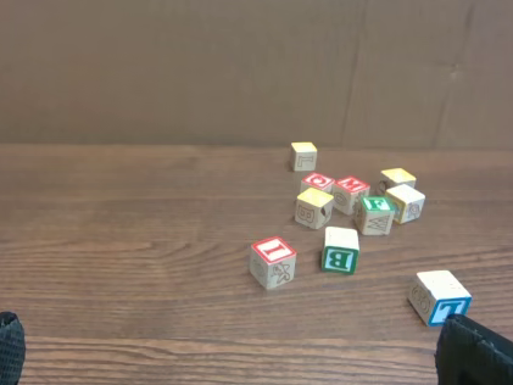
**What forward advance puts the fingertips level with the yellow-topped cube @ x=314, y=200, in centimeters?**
30.2 centimeters from the fingertips.

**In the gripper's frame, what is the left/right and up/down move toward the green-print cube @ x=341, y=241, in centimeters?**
Go 10.5 centimeters right and 12.2 centimeters down.

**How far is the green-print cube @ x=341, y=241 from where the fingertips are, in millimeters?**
I estimate 283 millimeters.

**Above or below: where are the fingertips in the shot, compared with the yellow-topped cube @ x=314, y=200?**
The fingertips appear below the yellow-topped cube @ x=314, y=200 in the shot.

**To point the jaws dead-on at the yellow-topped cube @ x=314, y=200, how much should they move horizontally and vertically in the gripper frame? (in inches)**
Go 3.7 inches right and 4.6 inches down.

